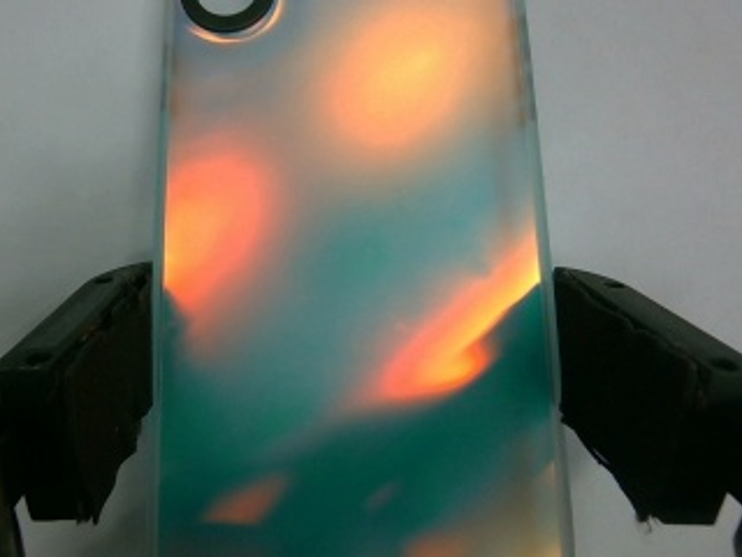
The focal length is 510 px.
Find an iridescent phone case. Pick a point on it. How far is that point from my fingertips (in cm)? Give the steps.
Where the fingertips would meet: at (346, 312), depth ~ 11.4 cm
Iridescent phone case: at (355, 323), depth ~ 9.0 cm
Forward = object depth - fingertip depth = 9.0 - 11.4 = -2.4 cm
Right of the fingertips ~ 0.0 cm
Down from the fingertips ~ 0.0 cm
Total distance = sqrt(forward**2 + right**2 + down**2) = sqrt((-2.4)**2 + 0.0**2 + 0.0**2) = 2.4 cm
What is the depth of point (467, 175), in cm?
9.4
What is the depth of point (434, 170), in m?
0.094
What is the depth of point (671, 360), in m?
0.063
